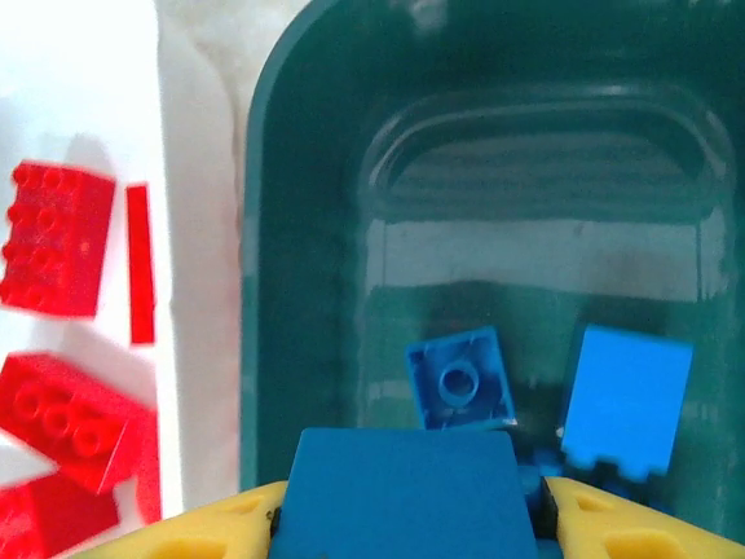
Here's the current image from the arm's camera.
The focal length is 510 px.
Not the length, the width: how wide is the blue brick at (x=630, y=375)? Answer: roughly 3.1 centimetres
Which sits further from the lens, the blue lego at (x=404, y=524) or the blue brick at (x=630, y=375)? Answer: the blue brick
From this vantage point, how far off is the teal tub at (x=536, y=168)? Answer: roughly 19.1 centimetres
